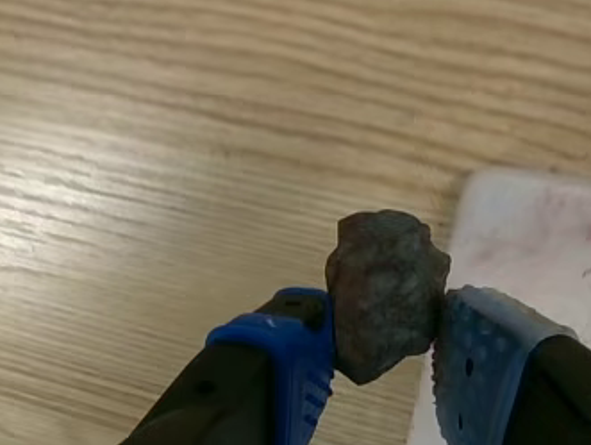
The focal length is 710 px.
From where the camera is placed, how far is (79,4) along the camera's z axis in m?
0.147

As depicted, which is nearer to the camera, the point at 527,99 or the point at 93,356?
the point at 527,99

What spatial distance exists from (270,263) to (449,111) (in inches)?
1.96

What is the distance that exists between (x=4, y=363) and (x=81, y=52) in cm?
8.9

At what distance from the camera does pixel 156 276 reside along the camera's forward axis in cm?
16.4

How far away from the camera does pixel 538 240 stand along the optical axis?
0.408 feet

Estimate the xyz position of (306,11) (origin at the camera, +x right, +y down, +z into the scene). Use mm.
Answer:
(2, -39, 135)

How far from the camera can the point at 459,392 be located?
122mm

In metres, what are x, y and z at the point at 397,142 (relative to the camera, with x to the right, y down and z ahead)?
(0.020, -0.015, 0.138)

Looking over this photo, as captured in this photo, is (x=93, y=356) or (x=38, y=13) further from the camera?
(x=93, y=356)

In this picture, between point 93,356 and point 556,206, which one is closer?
point 556,206

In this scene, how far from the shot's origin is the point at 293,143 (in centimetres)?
14.4

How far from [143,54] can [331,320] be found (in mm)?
66

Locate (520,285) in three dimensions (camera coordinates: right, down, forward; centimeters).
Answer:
(4.1, 1.2, 12.8)

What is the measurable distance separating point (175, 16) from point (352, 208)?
5.1 cm

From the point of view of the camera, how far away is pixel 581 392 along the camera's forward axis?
0.312ft

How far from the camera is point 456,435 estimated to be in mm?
126

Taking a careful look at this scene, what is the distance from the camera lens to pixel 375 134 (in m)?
0.139

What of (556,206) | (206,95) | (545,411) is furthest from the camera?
(206,95)

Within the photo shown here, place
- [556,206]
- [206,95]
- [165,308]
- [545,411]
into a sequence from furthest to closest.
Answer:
[165,308] → [206,95] → [556,206] → [545,411]

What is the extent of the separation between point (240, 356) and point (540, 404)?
0.151 ft

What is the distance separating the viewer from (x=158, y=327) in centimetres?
17.0

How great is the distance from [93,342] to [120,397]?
0.017 meters
